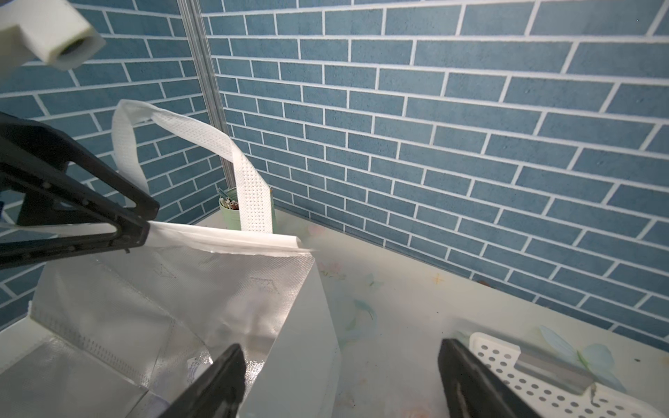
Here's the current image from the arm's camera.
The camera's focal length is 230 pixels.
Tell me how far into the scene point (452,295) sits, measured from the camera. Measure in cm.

50.7

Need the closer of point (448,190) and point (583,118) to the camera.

point (583,118)

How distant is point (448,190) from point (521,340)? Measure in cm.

29.1

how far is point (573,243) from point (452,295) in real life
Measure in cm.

22.5

